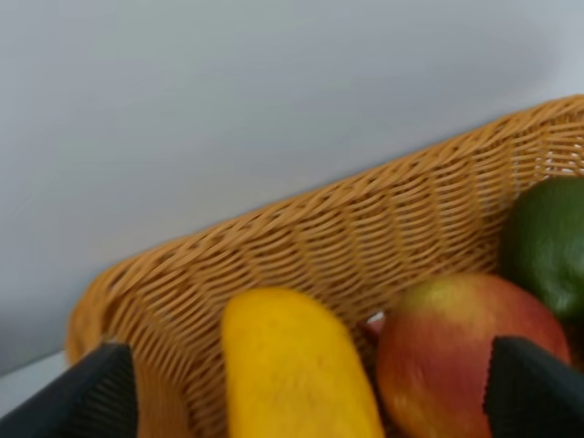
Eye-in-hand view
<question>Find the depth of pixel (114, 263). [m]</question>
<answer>0.247 m.</answer>
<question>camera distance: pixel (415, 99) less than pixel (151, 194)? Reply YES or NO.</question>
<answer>NO.</answer>
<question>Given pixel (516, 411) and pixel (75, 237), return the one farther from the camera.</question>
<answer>Pixel (75, 237).</answer>
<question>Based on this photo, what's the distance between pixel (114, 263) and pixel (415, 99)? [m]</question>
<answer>0.164 m.</answer>
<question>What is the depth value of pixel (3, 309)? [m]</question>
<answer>0.240 m.</answer>
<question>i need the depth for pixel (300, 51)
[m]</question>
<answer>0.226 m.</answer>
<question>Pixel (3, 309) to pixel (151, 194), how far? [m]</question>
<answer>0.082 m.</answer>
